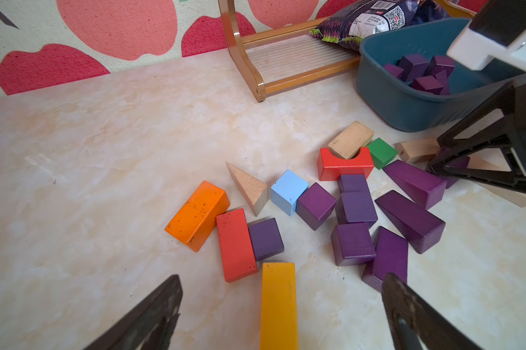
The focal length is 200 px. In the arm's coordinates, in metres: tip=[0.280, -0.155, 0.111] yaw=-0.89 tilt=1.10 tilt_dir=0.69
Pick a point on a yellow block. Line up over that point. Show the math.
Yellow block: at (279, 324)
Going straight down, the gripper lands at: (281, 300)
Error right in the picture ≈ -0.001 m
Error up in the picture ≈ -0.014 m
Picture right, in the arm's axes = (cos(yaw), sin(yaw)) = (cos(-0.89), sin(-0.89)) = (0.629, -0.777)
Picture up, in the arm's axes = (-sin(yaw), cos(yaw)) = (0.777, 0.629)
Move = error right × picture right + error up × picture up = -0.001 × (0.629, -0.777) + (-0.014) × (0.777, 0.629) = (-0.012, -0.008) m
Goal = tip + move = (0.280, -0.155) + (-0.012, -0.008) = (0.268, -0.163) m
Distance to move = √((-0.012)² + (-0.008)²) = 0.014 m
Lined up already (within 0.02 m)? 0.014 < 0.02, so yes
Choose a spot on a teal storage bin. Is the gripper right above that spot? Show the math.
Teal storage bin: at (413, 110)
Going straight down, the gripper lands at: (281, 300)
Error right in the picture ≈ 0.170 m
Error up in the picture ≈ 0.191 m
Picture right, in the arm's axes = (cos(yaw), sin(yaw)) = (cos(-0.89), sin(-0.89)) = (0.629, -0.777)
Picture up, in the arm's axes = (-sin(yaw), cos(yaw)) = (0.777, 0.629)
Move = error right × picture right + error up × picture up = 0.170 × (0.629, -0.777) + 0.191 × (0.777, 0.629) = (0.255, -0.012) m
Goal = tip + move = (0.280, -0.155) + (0.255, -0.012) = (0.535, -0.167) m
Distance to move = √(0.255² + (-0.012)²) = 0.255 m
Lined up (within 0.02 m)? 0.255 ≥ 0.02, so no
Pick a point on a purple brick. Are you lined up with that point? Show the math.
Purple brick: at (421, 227)
Going straight down, the gripper lands at: (281, 300)
Error right in the picture ≈ 0.137 m
Error up in the picture ≈ 0.056 m
Picture right, in the arm's axes = (cos(yaw), sin(yaw)) = (cos(-0.89), sin(-0.89)) = (0.629, -0.777)
Picture up, in the arm's axes = (-sin(yaw), cos(yaw)) = (0.777, 0.629)
Move = error right × picture right + error up × picture up = 0.137 × (0.629, -0.777) + 0.056 × (0.777, 0.629) = (0.130, -0.071) m
Goal = tip + move = (0.280, -0.155) + (0.130, -0.071) = (0.410, -0.226) m
Distance to move = √(0.130² + (-0.071)²) = 0.148 m
Lined up (within 0.02 m)? 0.148 ≥ 0.02, so no
